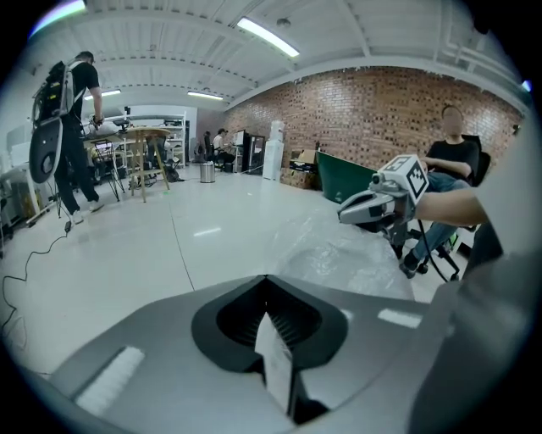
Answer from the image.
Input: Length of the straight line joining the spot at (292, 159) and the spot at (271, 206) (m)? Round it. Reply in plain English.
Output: Straight-line distance, the spot at (292, 159) to the spot at (271, 206): 1.51 meters.
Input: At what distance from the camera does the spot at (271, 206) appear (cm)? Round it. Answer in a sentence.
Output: Relative to the camera, the spot at (271, 206) sits at a depth of 121 centimeters.
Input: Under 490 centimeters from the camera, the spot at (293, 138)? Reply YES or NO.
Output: YES
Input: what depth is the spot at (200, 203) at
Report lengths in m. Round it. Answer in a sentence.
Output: Along the camera's viewing axis, the spot at (200, 203) is 1.10 meters out.
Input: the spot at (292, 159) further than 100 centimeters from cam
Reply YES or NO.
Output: YES
